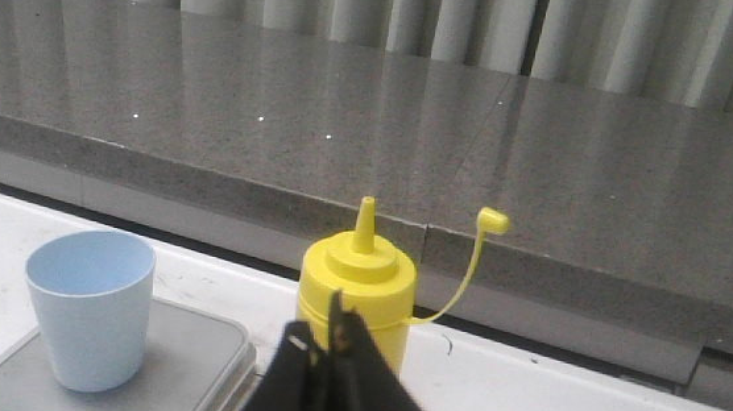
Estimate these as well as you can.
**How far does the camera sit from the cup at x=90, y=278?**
I'd say 42.1 centimetres.

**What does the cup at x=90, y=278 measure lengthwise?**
Best guess, 10.0 centimetres.

